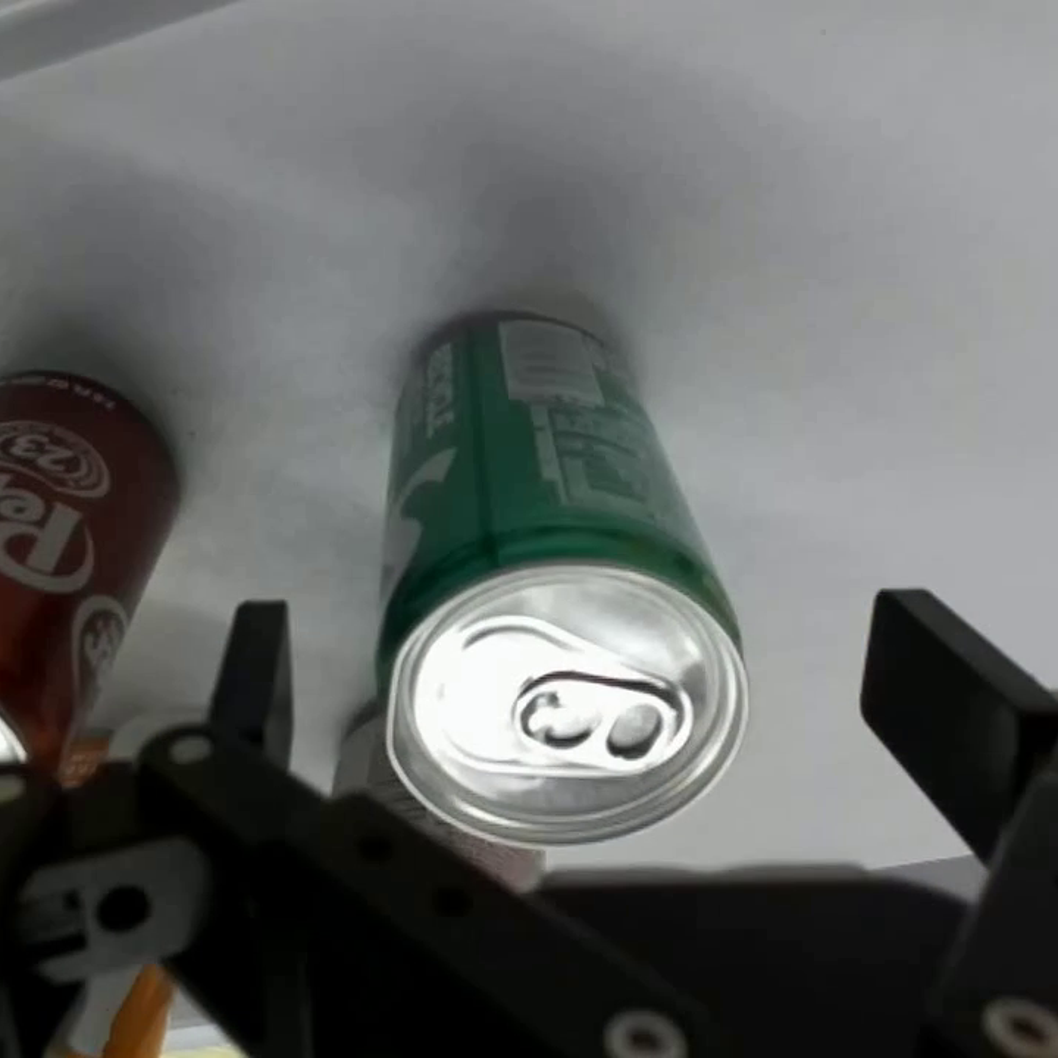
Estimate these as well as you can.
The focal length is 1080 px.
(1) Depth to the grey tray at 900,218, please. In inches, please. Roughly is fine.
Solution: 9
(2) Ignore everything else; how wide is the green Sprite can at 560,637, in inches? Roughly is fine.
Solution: 2
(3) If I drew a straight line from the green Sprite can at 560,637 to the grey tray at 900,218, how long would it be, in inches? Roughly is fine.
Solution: 5
